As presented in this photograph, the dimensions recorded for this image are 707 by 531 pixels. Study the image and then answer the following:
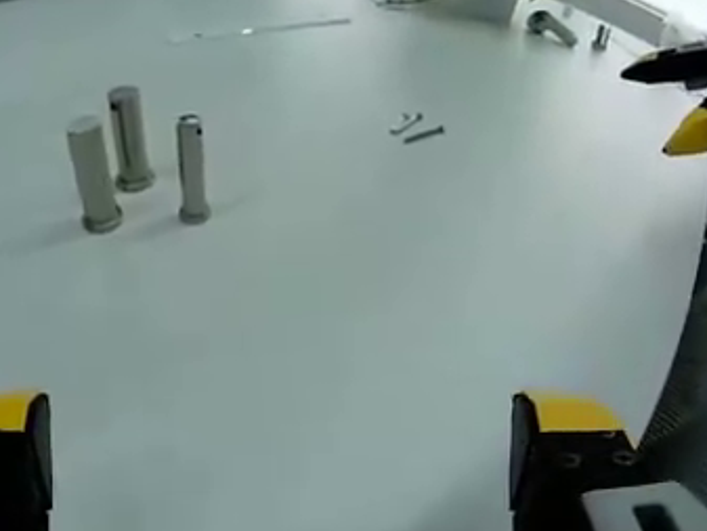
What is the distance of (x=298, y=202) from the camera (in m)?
0.273

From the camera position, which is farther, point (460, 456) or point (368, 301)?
point (368, 301)

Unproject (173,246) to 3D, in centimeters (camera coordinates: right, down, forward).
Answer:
(-9.7, -0.9, 22.7)

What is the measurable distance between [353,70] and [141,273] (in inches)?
13.72

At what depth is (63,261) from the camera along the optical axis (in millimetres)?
202

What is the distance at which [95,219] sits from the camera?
217 mm

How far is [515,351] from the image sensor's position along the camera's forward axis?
0.718ft

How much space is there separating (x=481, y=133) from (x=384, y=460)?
1.043ft

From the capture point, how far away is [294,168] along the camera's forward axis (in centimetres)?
29.9

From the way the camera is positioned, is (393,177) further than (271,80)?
No

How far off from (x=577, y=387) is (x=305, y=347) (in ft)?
0.472

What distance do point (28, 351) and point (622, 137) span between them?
617mm

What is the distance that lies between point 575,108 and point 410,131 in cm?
30.6

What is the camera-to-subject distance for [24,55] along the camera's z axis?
394 mm

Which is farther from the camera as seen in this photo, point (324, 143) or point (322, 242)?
point (324, 143)

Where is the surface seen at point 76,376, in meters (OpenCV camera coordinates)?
(-0.116, 0.052, 0.161)

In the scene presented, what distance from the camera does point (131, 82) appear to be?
362mm

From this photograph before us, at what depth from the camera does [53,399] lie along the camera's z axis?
150mm

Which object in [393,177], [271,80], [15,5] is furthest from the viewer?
[15,5]

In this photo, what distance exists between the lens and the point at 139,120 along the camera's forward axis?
229 millimetres

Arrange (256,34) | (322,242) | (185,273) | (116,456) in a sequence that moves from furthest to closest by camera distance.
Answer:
(256,34)
(322,242)
(185,273)
(116,456)

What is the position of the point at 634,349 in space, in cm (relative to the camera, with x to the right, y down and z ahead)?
(17.5, 5.6, 23.2)

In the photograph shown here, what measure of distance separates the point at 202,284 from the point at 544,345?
183 millimetres
